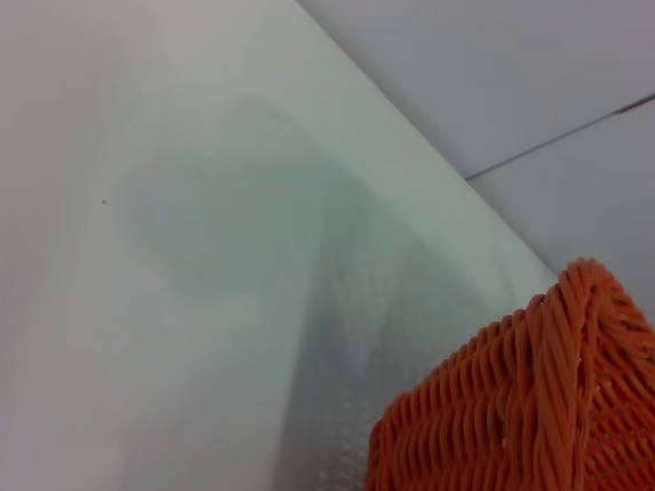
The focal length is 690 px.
* **straight-line distance the surface at [39, 236] to the surface at [226, 277]:** 7.4 centimetres
* **point-to-point distance the surface at [85, 36]–the surface at [314, 379]:** 15.4 centimetres
* **the surface at [330, 407] camera depth:** 28.2 centimetres
* **estimated depth of the surface at [85, 36]:** 24.6 centimetres
* **the surface at [226, 277] camera depth:** 26.0 centimetres
* **the surface at [39, 236] camera range:** 20.5 centimetres
* **depth gap the surface at [248, 115] vs the surface at [48, 3]:** 6.6 centimetres
